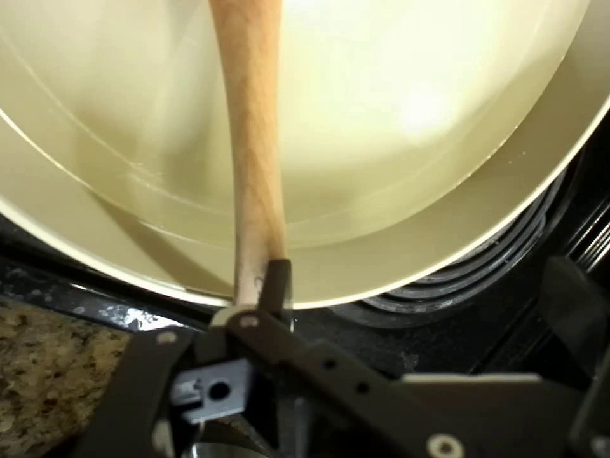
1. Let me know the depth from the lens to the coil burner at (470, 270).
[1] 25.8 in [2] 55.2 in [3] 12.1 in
[3] 12.1 in
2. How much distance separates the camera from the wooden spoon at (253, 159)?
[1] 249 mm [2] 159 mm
[2] 159 mm
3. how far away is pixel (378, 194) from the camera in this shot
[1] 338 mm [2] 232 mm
[2] 232 mm
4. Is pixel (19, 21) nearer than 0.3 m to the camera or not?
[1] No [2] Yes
[2] Yes
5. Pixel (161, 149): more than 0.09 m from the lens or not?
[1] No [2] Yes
[2] Yes
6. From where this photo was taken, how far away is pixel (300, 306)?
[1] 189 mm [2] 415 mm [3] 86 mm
[1] 189 mm
